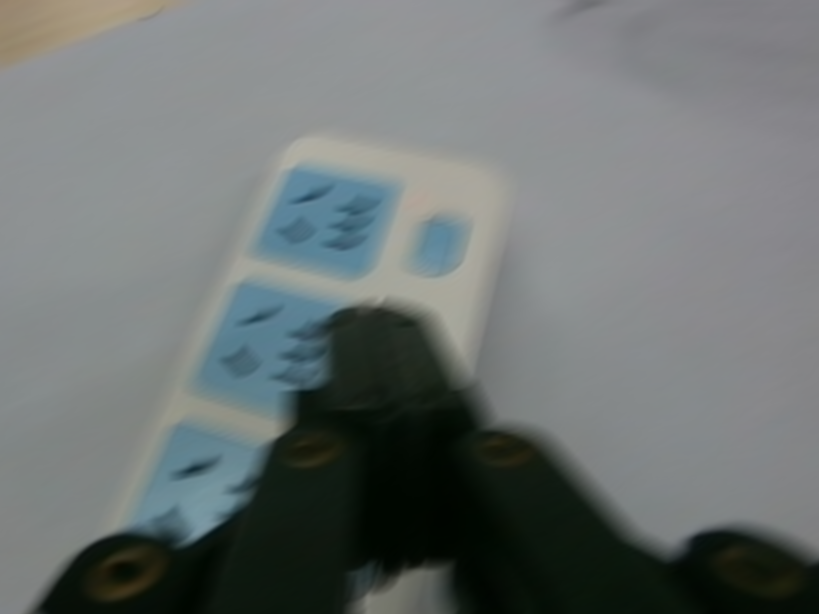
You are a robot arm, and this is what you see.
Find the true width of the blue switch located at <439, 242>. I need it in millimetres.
12 mm.
